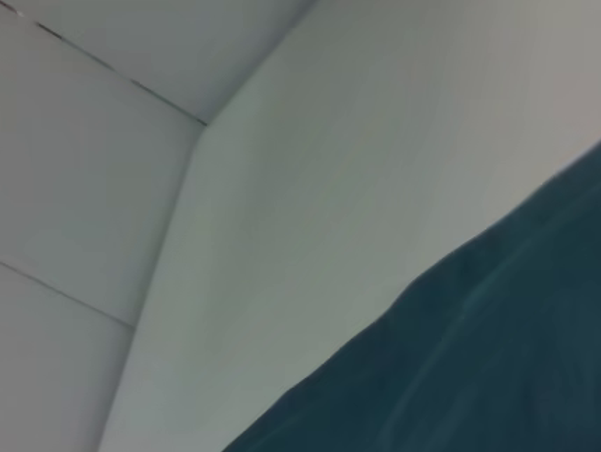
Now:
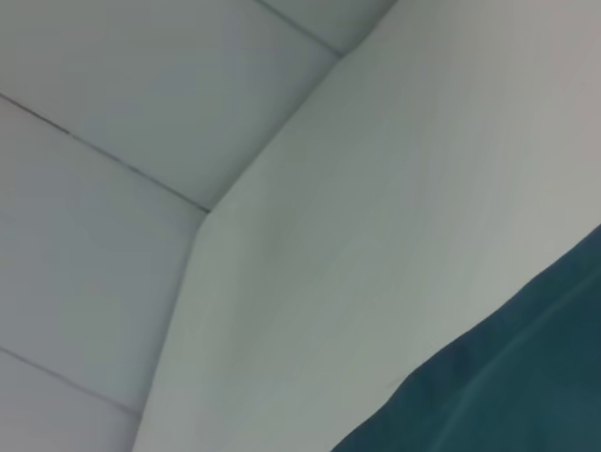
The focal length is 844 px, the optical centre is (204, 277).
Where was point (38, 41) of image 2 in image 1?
out of view
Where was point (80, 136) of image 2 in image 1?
[75, 42]
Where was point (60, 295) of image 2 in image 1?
[55, 207]
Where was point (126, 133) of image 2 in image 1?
[123, 40]
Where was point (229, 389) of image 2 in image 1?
[226, 301]
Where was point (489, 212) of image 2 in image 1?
[502, 115]
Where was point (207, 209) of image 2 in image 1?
[205, 121]
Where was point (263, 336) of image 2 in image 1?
[261, 248]
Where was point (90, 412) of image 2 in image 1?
[84, 324]
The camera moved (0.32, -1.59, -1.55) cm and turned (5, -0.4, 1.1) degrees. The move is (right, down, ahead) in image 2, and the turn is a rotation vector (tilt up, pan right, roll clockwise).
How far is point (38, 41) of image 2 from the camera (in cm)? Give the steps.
Same point in image 1: out of view, so can't triangulate
Estimated depth ≈ 121.1 cm
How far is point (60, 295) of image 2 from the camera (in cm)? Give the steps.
Same point in image 1: (55, 207)
Lens distortion: small
Corrected for the turn = (55, 207) rotated by (-5, 0.4, -1.1) degrees = (61, 284)
Disparity in y = 284 - 295 = -11 px
Pixels from centre = 284 - 277 = 7 px
Depth = (focal length × move down - pixels from centre × move ahead) / disparity = (844 × (-1.59) - 7 × (-1.55)) / (-11) = (-1341.96 - (-10.85)) / (-11) = -1331.11 / (-11) = 121.0 cm
